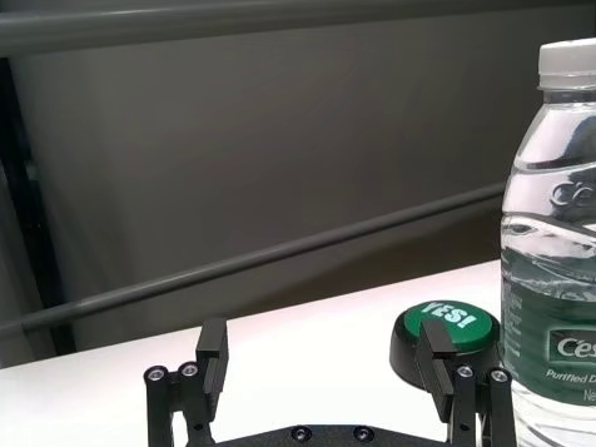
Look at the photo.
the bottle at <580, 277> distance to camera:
21 centimetres
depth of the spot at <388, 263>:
109 centimetres
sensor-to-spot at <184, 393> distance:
14 centimetres
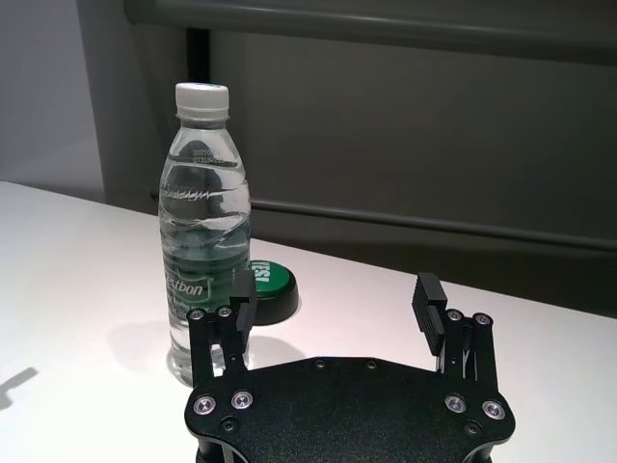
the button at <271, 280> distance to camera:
39 centimetres
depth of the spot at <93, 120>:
64 centimetres
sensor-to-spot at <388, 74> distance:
85 centimetres
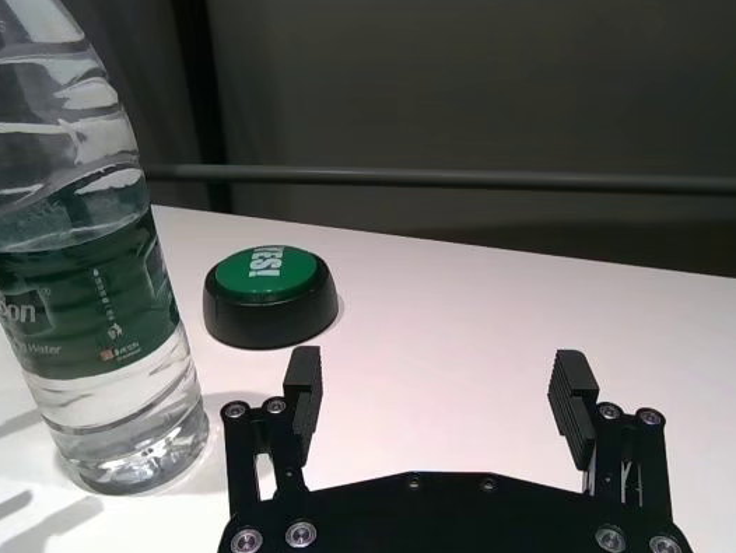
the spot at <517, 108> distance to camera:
84 centimetres
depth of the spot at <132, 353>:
20 centimetres
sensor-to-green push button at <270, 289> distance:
33 centimetres
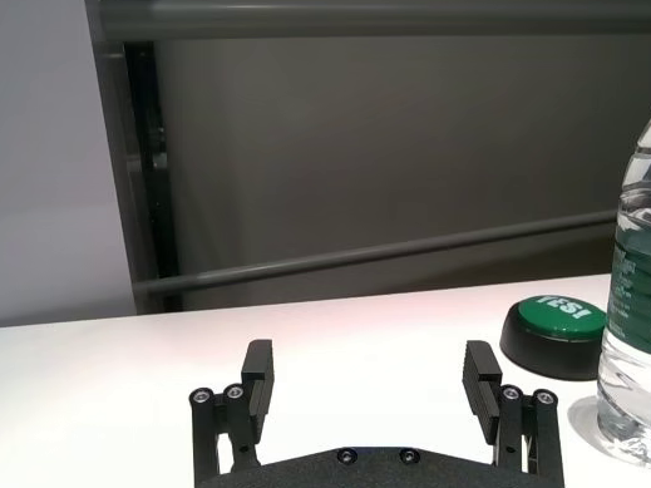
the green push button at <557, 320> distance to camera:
37 centimetres
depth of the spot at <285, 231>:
96 centimetres
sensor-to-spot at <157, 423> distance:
35 centimetres
